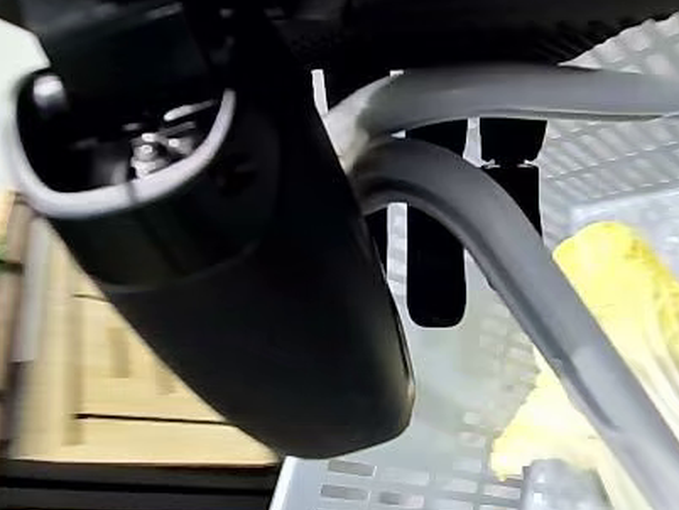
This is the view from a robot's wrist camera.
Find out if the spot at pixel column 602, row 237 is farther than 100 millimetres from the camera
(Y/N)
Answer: Y
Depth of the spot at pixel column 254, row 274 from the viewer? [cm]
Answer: roughly 6.4 centimetres
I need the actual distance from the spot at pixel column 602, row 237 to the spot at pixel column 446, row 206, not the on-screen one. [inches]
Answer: roughly 9.7 inches
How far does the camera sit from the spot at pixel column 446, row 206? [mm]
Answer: roughly 83 millimetres
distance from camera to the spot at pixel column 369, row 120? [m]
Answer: roughly 0.084 metres
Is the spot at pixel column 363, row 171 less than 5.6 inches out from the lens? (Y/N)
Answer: Y
